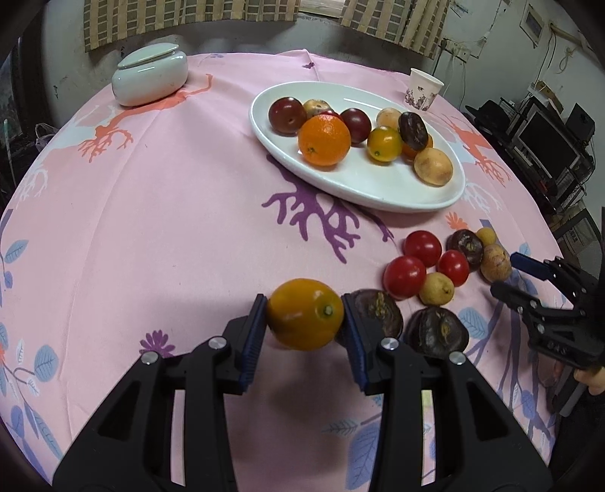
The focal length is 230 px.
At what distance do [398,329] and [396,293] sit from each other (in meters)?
0.026

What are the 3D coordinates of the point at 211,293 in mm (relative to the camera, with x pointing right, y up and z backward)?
(-57, -33, -135)

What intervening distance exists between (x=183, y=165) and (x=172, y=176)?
16 millimetres

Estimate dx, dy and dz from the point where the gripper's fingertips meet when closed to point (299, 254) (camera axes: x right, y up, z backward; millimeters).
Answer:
(-2, 25, -29)

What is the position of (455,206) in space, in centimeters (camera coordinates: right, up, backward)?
(17.8, 3.9, -22.5)

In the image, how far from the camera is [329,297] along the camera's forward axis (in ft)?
0.334

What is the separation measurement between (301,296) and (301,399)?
65mm

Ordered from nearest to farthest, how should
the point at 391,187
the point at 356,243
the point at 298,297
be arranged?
the point at 298,297 → the point at 356,243 → the point at 391,187

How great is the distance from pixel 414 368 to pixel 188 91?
41.2 centimetres

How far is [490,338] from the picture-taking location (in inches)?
5.61

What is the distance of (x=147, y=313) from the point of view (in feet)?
0.384

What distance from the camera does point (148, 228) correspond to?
0.482 feet

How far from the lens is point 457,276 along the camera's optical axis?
15.0 centimetres

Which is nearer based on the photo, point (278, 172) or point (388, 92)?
point (278, 172)

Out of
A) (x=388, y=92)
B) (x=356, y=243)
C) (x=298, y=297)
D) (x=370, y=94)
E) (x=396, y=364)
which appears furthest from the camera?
(x=388, y=92)

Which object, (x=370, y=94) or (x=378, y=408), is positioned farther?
(x=370, y=94)

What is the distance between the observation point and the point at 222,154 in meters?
0.199

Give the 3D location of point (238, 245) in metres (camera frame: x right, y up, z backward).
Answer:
(-0.044, -0.004, -0.156)

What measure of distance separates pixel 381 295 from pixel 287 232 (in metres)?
0.079

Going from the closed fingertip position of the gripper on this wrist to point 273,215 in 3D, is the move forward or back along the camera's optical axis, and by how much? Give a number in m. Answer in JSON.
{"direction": "forward", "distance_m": 0.043}

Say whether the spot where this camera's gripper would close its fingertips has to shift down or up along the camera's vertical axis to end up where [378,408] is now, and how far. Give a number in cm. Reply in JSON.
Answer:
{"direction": "down", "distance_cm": 6.8}

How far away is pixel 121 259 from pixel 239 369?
0.127 m

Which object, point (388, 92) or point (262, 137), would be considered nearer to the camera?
point (262, 137)

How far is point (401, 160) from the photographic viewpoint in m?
0.239

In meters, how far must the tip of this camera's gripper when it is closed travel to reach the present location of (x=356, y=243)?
0.065

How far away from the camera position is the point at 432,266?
162 millimetres

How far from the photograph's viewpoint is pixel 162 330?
0.115 metres
